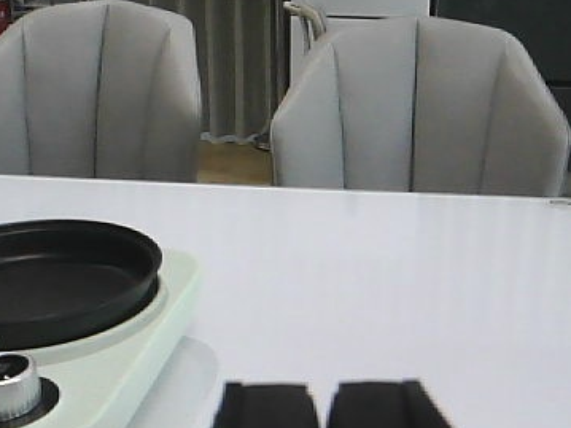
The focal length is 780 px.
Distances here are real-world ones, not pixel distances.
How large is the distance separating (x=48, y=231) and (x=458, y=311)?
0.319m

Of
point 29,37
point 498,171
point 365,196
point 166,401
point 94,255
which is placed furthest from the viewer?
point 29,37

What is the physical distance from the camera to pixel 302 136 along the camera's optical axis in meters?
1.296

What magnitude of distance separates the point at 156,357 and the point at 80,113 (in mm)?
1169

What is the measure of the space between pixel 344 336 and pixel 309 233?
223 millimetres

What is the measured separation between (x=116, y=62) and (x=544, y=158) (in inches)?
32.05

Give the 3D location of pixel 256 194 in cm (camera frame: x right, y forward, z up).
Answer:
(-3.3, 90.2, 2.2)

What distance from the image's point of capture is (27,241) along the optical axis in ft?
1.877

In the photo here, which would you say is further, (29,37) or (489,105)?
(29,37)

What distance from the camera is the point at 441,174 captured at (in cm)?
135.7

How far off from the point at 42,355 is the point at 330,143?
944mm

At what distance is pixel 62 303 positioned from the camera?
502mm

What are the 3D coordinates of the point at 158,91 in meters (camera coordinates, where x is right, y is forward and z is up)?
(-0.232, 1.440, 0.223)

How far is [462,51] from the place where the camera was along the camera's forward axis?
1344 millimetres

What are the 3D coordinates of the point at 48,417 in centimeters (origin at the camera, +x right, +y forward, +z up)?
(-11.3, 37.6, -9.7)

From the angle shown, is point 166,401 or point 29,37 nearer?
point 166,401

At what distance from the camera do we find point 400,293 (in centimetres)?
64.2

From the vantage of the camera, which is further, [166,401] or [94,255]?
[94,255]

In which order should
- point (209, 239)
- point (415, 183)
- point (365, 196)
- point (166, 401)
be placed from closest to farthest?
1. point (166, 401)
2. point (209, 239)
3. point (365, 196)
4. point (415, 183)

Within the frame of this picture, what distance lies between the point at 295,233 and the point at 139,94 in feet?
2.602

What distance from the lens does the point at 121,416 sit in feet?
1.318

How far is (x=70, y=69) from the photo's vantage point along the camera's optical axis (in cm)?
152.7

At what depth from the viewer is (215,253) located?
72.4 cm
